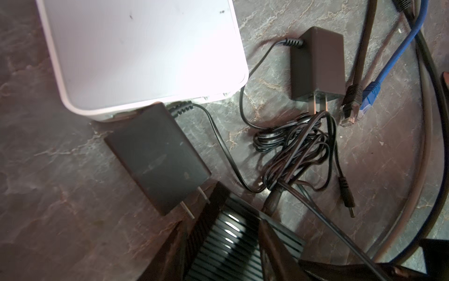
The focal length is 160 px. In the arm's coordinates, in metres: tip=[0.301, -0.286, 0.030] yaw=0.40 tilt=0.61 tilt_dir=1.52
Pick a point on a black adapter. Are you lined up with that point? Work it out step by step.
Black adapter: pixel (156, 153)
Spot straight below the gripper: (221, 231)
Error right in the image ≈ -0.036 m
Error up in the image ≈ 0.043 m
Image right, in the arm's axes = (cos(yaw), sin(yaw)) = (cos(0.40), sin(0.40)) = (0.921, 0.389)
Image up, in the arm's axes = (-sin(yaw), cos(yaw)) = (-0.389, 0.921)
Move = error right × image right + error up × image up = -0.036 × (0.921, 0.389) + 0.043 × (-0.389, 0.921) = (-0.050, 0.026) m
New position = tip + move = (0.301, -0.286) + (-0.050, 0.026) = (0.251, -0.260) m
Length of the move = √((-0.050)² + 0.026²) = 0.056 m
Lined up (within 0.02 m)? 0.056 ≥ 0.02, so no
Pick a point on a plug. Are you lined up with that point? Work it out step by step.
Plug: pixel (345, 191)
Spot straight below the gripper: (221, 231)
Error right in the image ≈ 0.130 m
Error up in the image ≈ 0.007 m
Image right, in the arm's axes = (cos(yaw), sin(yaw)) = (cos(0.40), sin(0.40)) = (0.921, 0.389)
Image up, in the arm's axes = (-sin(yaw), cos(yaw)) = (-0.389, 0.921)
Move = error right × image right + error up × image up = 0.130 × (0.921, 0.389) + 0.007 × (-0.389, 0.921) = (0.117, 0.057) m
New position = tip + move = (0.301, -0.286) + (0.117, 0.057) = (0.418, -0.229) m
Length of the move = √(0.117² + 0.057²) = 0.130 m
Lined up (within 0.02 m)? 0.130 ≥ 0.02, so no
